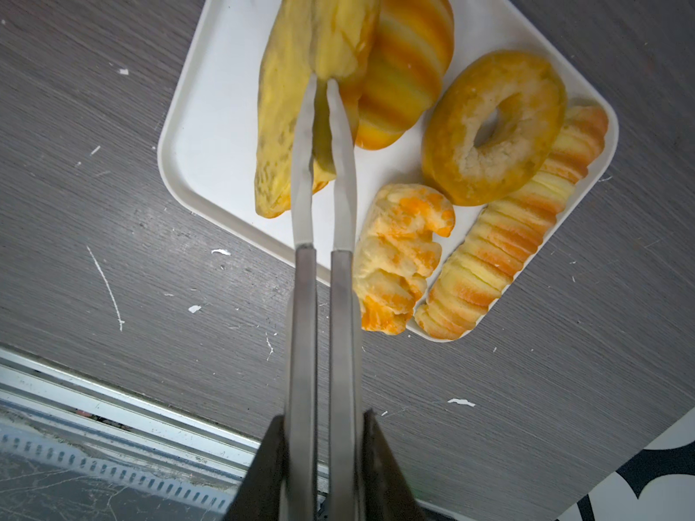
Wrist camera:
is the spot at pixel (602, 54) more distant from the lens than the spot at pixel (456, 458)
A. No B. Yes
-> A. No
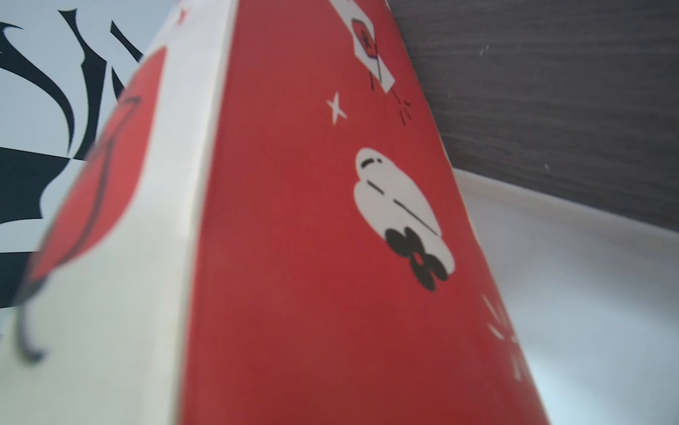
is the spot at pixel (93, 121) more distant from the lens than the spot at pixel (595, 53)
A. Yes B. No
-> A. Yes
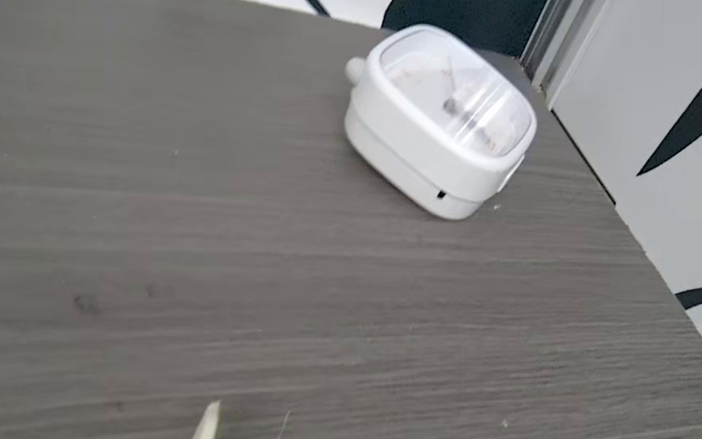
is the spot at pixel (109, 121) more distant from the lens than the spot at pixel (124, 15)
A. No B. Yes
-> A. No
